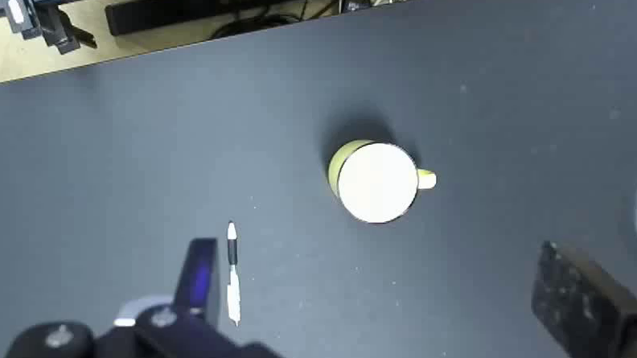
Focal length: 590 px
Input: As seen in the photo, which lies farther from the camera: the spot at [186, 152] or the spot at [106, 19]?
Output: The spot at [106, 19].
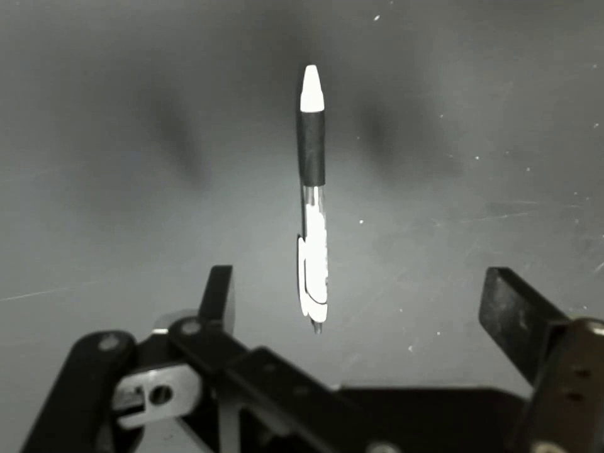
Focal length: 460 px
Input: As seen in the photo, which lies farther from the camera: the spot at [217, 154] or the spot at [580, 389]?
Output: The spot at [217, 154].
